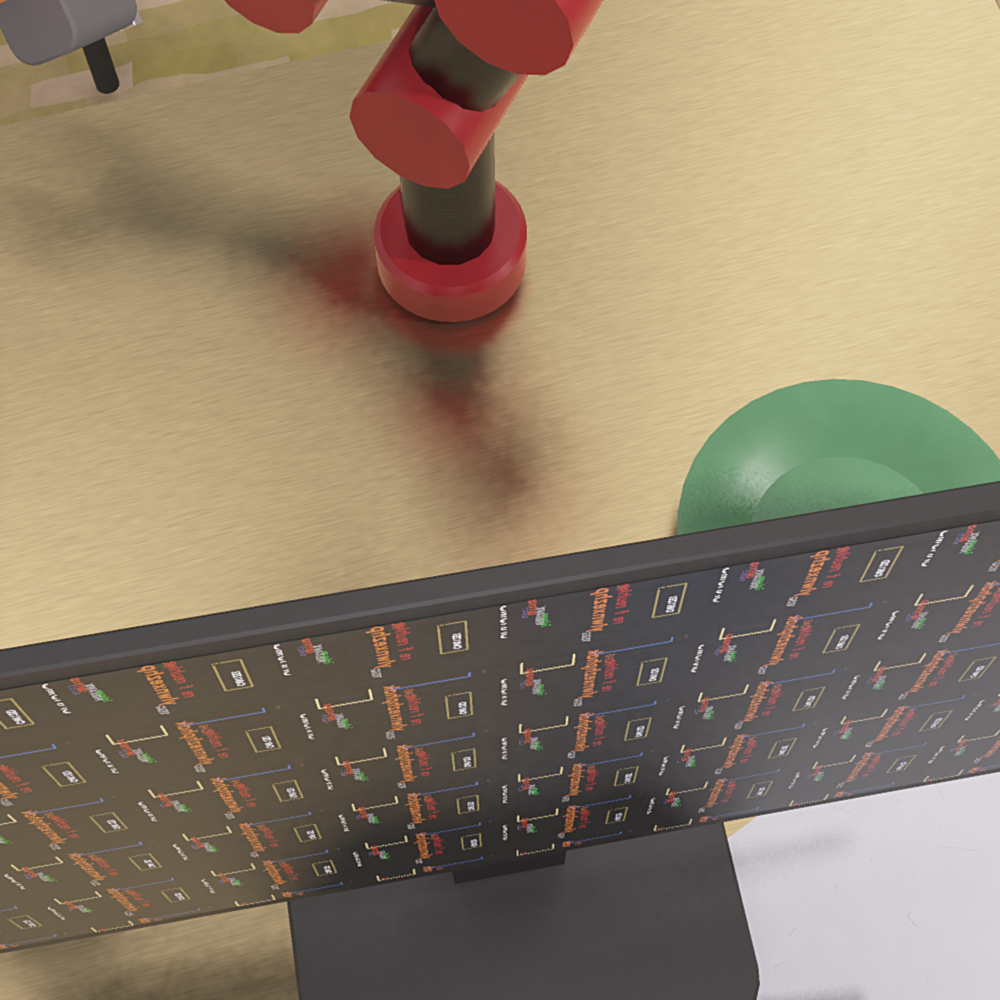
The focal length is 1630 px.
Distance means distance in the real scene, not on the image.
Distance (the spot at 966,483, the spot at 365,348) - 345 mm
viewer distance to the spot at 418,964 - 784 mm
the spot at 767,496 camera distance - 895 mm
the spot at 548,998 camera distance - 777 mm
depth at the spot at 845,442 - 905 mm
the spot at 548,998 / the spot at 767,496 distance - 294 mm
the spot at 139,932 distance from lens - 801 mm
